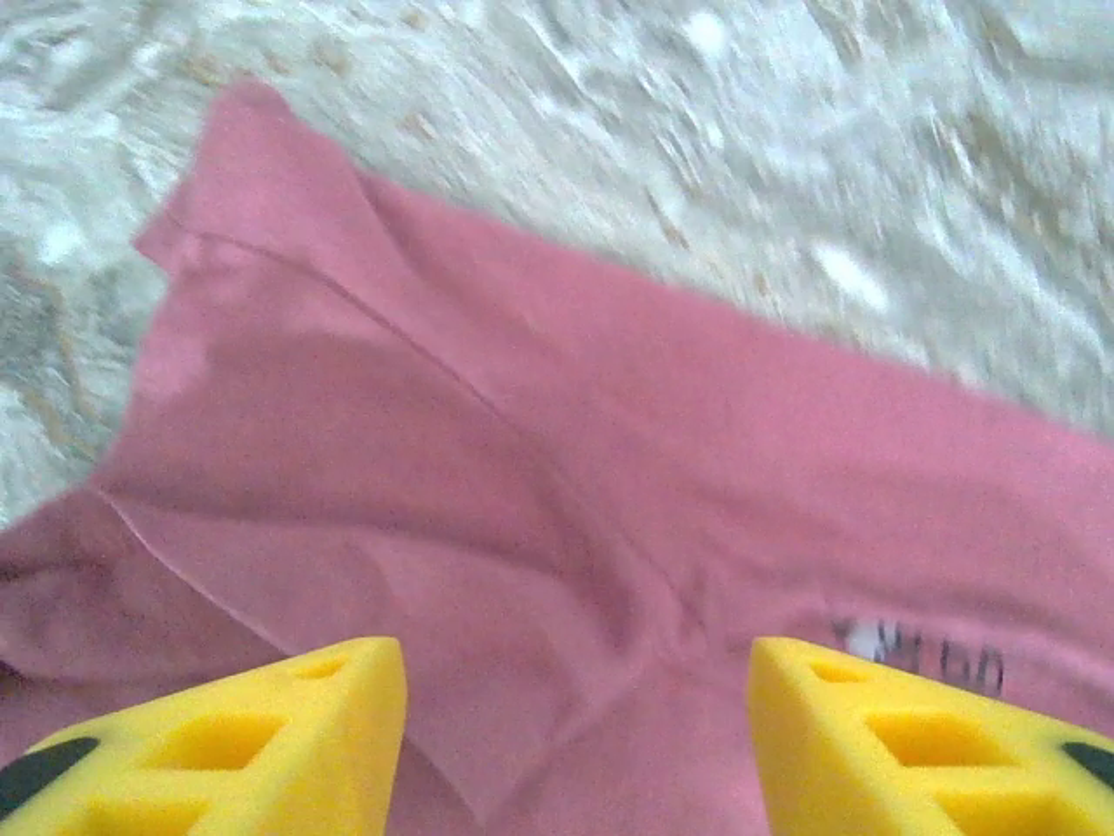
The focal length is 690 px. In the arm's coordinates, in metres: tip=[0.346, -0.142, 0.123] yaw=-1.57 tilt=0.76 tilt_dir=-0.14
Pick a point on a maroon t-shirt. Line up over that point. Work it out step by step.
Maroon t-shirt: pixel (610, 488)
Where the gripper would land: (528, 654)
Error right in the picture ~ 0.024 m
Error up in the picture ~ 0.047 m
Picture right, in the arm's axes = (cos(yaw), sin(yaw)) = (cos(-1.57), sin(-1.57)) = (0.001, -1.000)
Picture up, in the arm's axes = (-sin(yaw), cos(yaw)) = (1.000, 0.001)
Move = error right * picture right + error up * picture up = 0.024 * (0.001, -1.000) + 0.047 * (1.000, 0.001) = (0.047, -0.024) m
New position = tip + move = (0.346, -0.142) + (0.047, -0.024) = (0.393, -0.166) m
Length of the move = sqrt(0.047**2 + (-0.024)**2) = 0.053 m
Lined up before moving (within 0.02 m)? 0.053 >= 0.02, so no
